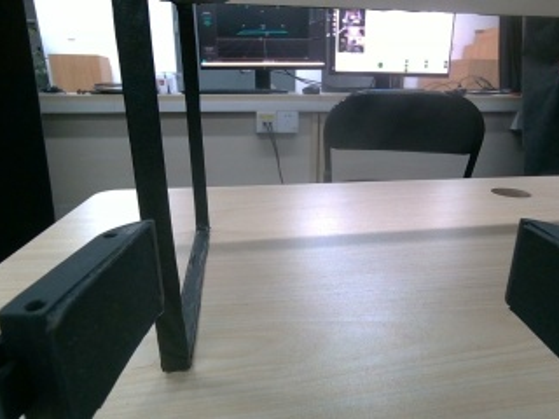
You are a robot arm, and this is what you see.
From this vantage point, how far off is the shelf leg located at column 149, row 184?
Approx. 0.172 metres
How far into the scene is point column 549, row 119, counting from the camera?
Approx. 1.360 metres
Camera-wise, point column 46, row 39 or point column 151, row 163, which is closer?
Point column 151, row 163
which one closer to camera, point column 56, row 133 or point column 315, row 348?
Point column 315, row 348
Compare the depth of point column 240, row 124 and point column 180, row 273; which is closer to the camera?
Point column 180, row 273
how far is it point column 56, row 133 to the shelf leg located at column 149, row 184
Approx. 1.518 metres
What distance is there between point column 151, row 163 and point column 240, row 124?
Approx. 1.418 metres
